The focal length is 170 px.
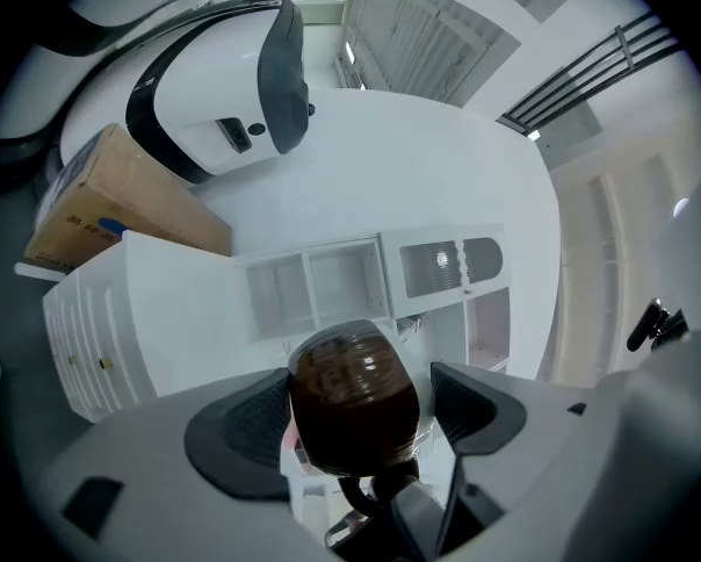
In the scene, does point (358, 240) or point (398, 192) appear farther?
point (398, 192)

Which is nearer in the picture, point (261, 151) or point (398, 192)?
point (261, 151)

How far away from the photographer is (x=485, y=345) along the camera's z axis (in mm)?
876

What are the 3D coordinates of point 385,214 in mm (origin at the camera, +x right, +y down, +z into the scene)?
(182, -348, 867)

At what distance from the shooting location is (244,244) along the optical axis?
764mm

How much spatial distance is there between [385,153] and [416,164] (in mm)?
194

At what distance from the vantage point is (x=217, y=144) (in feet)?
1.400

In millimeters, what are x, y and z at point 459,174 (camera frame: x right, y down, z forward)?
(718, -717, 953)

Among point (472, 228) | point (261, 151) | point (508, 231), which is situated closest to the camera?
point (261, 151)

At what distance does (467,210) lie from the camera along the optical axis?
0.944 m

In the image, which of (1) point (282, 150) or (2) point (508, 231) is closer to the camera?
(1) point (282, 150)

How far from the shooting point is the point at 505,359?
712 mm

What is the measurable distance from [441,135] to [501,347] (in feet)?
4.767

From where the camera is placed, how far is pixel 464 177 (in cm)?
95.9

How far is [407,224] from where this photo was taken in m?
0.881

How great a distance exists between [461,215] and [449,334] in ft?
2.370

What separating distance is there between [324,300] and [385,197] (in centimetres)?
61.9

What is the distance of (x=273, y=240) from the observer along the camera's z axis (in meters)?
0.786

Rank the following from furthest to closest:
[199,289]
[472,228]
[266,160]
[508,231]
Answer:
1. [508,231]
2. [266,160]
3. [472,228]
4. [199,289]

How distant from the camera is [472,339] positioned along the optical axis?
94.4 centimetres

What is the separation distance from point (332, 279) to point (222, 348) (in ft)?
1.744

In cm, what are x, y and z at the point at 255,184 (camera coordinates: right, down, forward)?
(-48.6, -49.7, 77.8)

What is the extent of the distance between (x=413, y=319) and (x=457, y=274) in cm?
26.8
